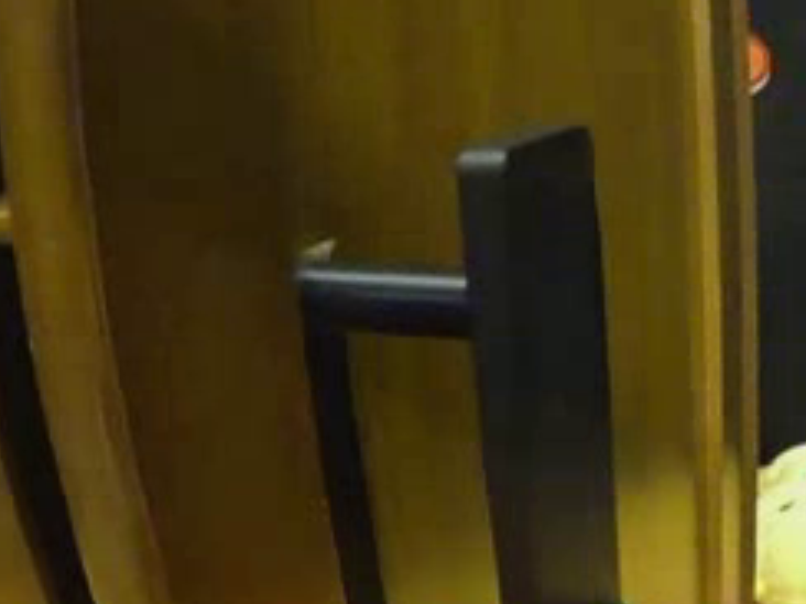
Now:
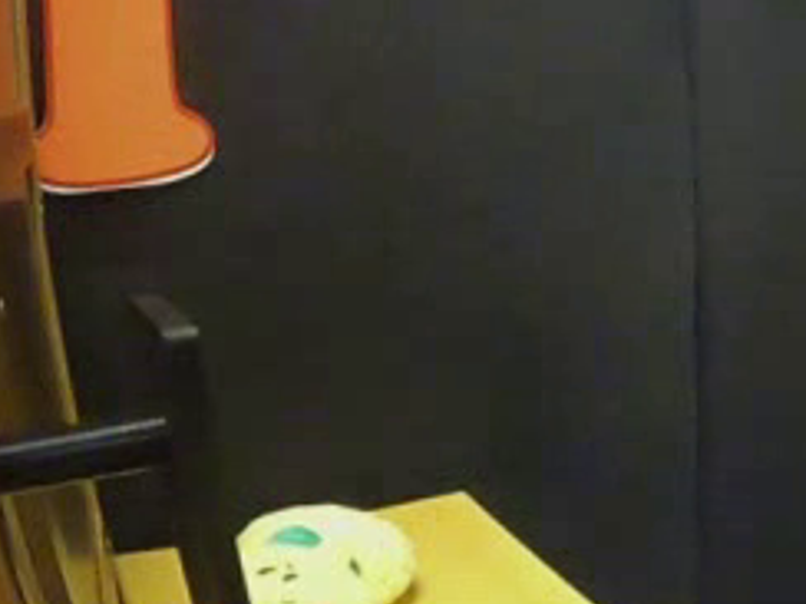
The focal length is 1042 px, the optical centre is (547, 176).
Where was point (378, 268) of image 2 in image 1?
out of view
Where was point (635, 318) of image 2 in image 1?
out of view
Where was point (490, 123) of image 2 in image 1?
out of view
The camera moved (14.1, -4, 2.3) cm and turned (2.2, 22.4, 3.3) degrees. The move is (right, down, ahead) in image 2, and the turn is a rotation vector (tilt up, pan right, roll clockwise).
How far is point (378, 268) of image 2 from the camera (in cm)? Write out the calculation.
Match in image 1: out of view, so can't triangulate
Depth by eye ≈ 101.1 cm
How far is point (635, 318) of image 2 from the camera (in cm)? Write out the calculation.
Match in image 1: out of view, so can't triangulate
Depth by eye ≈ 108.4 cm
